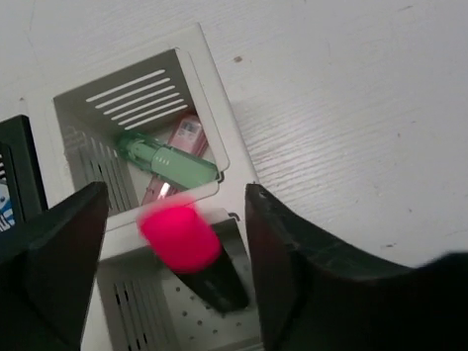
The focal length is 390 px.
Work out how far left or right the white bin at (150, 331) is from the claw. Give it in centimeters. 1.7 cm to the left.
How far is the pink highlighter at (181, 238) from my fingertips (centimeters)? Approx. 3.1 cm.
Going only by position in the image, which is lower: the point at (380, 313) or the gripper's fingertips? The point at (380, 313).
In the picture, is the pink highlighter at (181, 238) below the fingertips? Yes.
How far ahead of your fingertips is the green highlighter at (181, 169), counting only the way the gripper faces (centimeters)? Approx. 7.7 cm.
